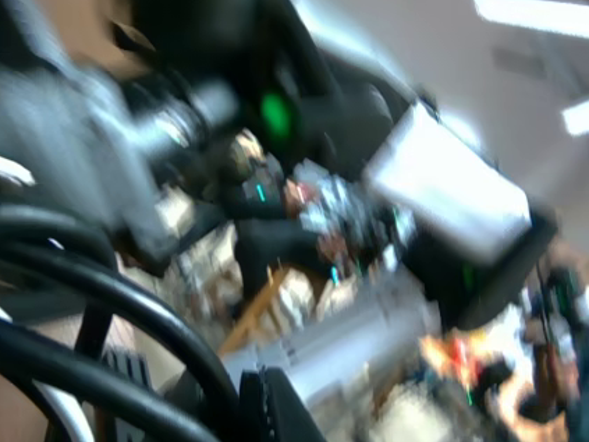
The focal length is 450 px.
nearer the camera? point (421, 59) or point (249, 140)
Point (249, 140).
Say the depth of point (230, 269). Round it.
Approximately 2.4 m.
Who is nearer to the camera, point (425, 275) or point (549, 25)?
Point (425, 275).
Find out if point (525, 116) is farther than 2.1 m from the camera
(yes/no)
Yes.
What distance separates point (234, 98) from the camera? Round it.
Approximately 0.2 m.
